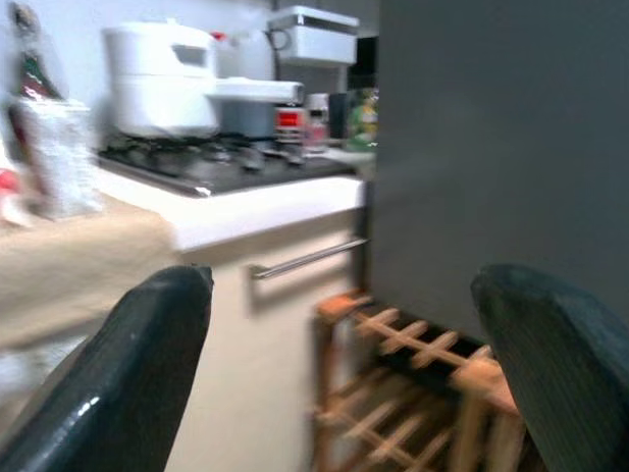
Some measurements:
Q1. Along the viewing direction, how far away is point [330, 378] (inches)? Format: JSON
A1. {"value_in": 24.0}

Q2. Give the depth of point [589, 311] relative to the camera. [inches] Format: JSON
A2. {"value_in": 2.7}

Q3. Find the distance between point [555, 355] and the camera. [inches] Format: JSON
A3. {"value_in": 2.8}

